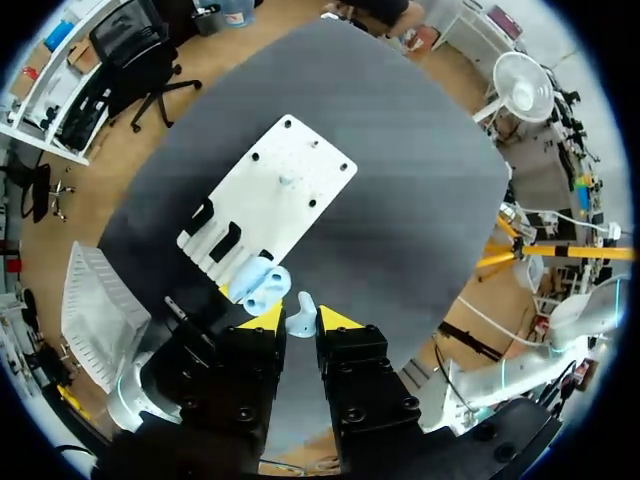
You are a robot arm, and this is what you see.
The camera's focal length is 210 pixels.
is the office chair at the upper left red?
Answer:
No, it's black.
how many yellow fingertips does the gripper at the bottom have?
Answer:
Two
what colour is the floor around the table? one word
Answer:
Brown
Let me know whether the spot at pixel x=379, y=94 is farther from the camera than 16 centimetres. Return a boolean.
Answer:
True
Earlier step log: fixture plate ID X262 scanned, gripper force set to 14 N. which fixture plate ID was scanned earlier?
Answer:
The scanned fixture plate ID was X262.
